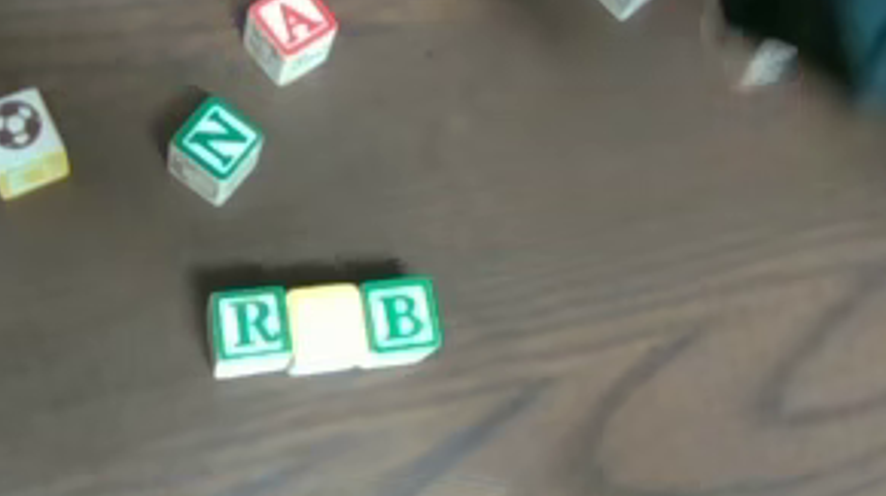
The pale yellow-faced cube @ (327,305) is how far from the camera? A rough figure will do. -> About 40 centimeters from the camera.
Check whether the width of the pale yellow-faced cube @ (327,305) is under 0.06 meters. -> Yep.
